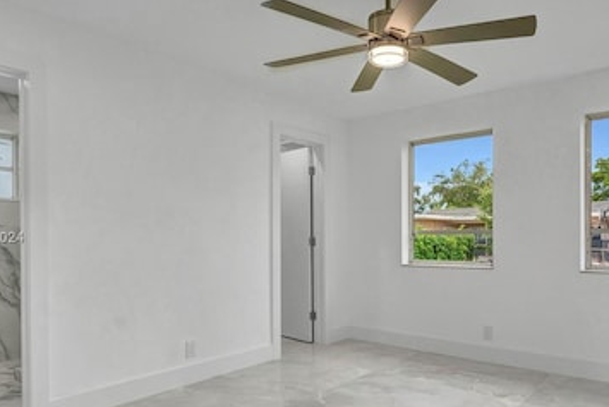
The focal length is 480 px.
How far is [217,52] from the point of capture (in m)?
3.95

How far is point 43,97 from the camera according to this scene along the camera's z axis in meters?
3.38

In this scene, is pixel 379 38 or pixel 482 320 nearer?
pixel 379 38

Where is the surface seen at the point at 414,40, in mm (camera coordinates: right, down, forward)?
(589, -848, 2539)

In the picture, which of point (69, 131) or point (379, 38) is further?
point (69, 131)

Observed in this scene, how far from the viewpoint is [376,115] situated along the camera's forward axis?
5633 millimetres

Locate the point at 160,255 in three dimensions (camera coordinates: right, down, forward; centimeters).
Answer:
(-112, 43, 394)

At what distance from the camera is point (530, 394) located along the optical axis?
3.50 m

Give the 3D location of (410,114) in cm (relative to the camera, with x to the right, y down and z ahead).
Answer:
(121, -98, 533)

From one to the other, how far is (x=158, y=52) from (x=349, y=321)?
3553 mm

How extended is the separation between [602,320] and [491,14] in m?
2.71

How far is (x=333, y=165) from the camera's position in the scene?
5.68 m

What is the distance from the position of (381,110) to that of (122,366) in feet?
12.0

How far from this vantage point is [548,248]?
13.7ft

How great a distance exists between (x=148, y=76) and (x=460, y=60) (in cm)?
247

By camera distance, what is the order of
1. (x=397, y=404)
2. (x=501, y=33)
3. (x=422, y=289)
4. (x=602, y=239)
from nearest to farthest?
(x=501, y=33)
(x=397, y=404)
(x=602, y=239)
(x=422, y=289)

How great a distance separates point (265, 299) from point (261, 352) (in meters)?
0.51

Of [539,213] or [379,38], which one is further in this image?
[539,213]

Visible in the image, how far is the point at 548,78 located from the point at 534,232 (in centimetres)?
140

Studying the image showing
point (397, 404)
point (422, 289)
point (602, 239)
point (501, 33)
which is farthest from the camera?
point (422, 289)

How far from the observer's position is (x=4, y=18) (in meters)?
3.25

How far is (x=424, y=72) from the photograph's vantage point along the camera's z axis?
4164 millimetres

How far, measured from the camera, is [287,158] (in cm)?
603
